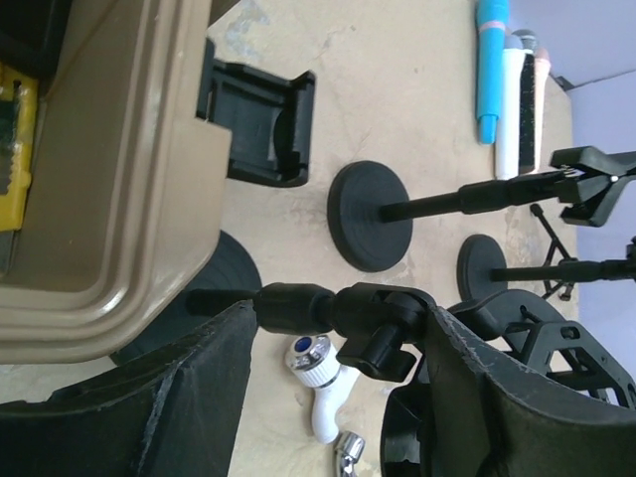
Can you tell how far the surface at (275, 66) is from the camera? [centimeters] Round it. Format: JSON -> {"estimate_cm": 37}
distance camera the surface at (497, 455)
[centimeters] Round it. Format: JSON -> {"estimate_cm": 7}
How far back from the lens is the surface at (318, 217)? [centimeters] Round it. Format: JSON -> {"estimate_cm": 38}
